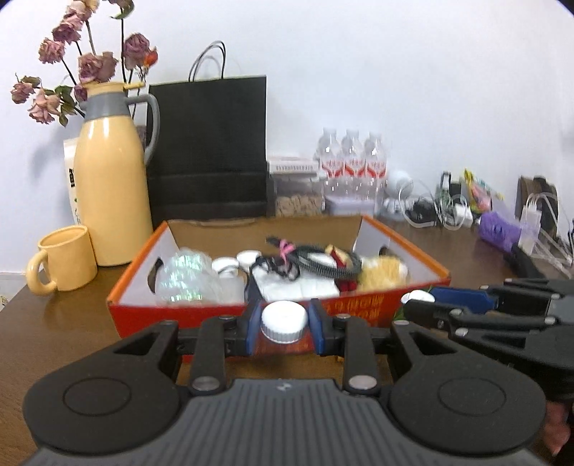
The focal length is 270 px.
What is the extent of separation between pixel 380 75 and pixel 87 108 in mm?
695

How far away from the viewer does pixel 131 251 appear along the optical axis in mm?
405

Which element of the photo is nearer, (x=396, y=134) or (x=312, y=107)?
(x=312, y=107)

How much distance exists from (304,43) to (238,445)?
28.91 inches

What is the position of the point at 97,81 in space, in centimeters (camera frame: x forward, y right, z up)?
(33.2, -34.3, 28.6)

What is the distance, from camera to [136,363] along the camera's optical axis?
0.061 m

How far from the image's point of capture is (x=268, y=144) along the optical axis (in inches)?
24.74

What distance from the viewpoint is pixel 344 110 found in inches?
24.56

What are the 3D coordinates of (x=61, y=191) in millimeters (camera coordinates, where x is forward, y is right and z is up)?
(549, -628, 133)

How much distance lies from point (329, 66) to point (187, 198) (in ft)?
1.574

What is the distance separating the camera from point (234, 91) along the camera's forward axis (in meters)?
0.470

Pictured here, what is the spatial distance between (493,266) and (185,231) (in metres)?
0.572

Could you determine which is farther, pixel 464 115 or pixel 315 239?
pixel 464 115

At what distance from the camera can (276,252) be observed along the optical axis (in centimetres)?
43.7

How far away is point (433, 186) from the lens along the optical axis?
29.41 inches

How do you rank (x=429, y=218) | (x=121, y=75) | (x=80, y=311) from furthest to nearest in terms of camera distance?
(x=429, y=218) → (x=121, y=75) → (x=80, y=311)

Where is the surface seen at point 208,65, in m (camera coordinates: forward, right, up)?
(0.528, -0.184, 0.420)

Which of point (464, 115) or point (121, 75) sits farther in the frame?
point (464, 115)

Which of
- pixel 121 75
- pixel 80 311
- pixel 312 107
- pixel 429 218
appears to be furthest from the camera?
pixel 429 218

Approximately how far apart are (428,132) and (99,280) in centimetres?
88.8

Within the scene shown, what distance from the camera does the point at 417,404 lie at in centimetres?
4.7

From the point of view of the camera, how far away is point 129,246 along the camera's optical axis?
1.311 feet

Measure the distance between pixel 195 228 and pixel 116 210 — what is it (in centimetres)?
14.0
